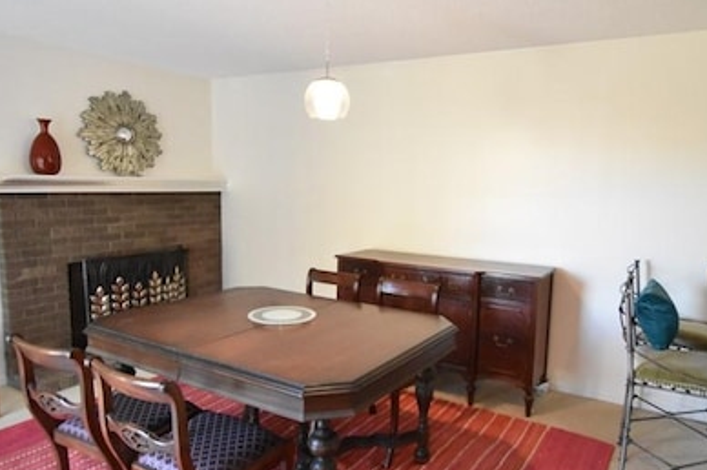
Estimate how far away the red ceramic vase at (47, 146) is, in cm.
347.3
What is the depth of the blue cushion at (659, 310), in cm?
235.9
